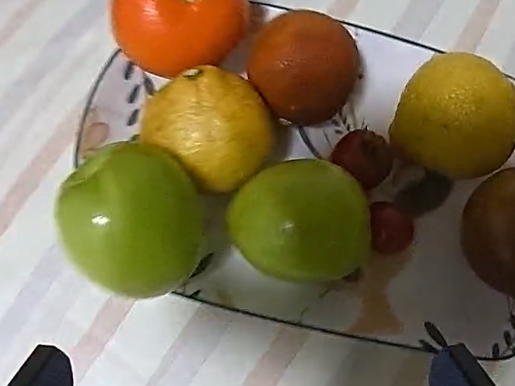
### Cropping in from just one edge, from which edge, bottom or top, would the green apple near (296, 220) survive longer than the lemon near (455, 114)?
top

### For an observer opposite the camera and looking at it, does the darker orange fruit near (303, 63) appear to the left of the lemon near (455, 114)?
no

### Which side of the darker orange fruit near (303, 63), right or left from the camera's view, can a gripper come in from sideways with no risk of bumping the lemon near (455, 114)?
left

